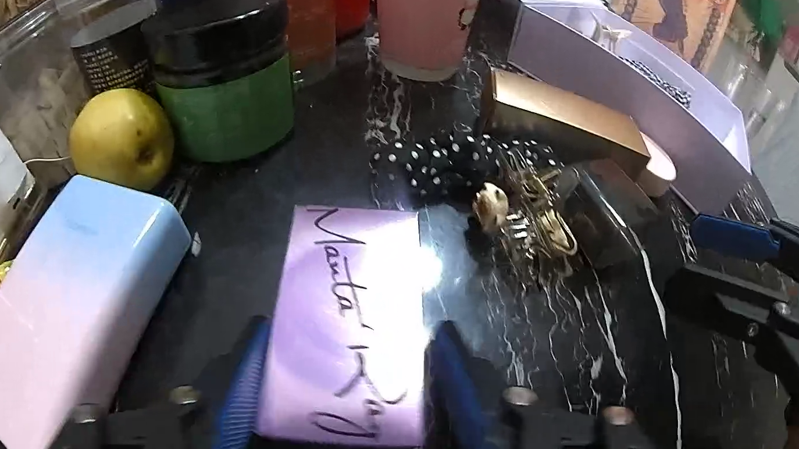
Edge to edge, how wide is the small purple box at (x=349, y=339) in m? Answer: The small purple box at (x=349, y=339): about 0.050 m.
Along the viewing direction, how far away is the yellow apple in m? Answer: 0.130 m from the camera.
